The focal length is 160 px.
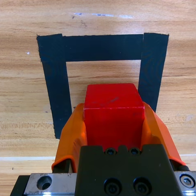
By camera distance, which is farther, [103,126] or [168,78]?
[168,78]

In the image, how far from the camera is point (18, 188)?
3.00 inches

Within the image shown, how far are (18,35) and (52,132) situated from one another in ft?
0.32

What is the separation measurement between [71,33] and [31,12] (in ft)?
0.10

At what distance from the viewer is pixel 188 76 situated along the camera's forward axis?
138 millimetres

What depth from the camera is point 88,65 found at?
0.14 meters

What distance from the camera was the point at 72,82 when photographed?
143 millimetres

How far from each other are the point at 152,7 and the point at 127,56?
0.04 metres

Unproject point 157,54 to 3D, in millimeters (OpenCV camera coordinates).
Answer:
(49, -36, 130)

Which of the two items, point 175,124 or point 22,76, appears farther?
point 175,124

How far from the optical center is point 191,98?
0.15 meters

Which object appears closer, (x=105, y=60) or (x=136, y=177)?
(x=136, y=177)

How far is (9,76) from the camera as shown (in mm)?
141

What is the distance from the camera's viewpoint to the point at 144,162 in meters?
0.07

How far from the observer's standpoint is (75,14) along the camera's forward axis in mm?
118

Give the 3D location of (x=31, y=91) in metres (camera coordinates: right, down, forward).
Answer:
(-0.060, -0.006, 0.147)

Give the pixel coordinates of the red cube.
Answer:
[113, 112]

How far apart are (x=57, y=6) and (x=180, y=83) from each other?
118 millimetres
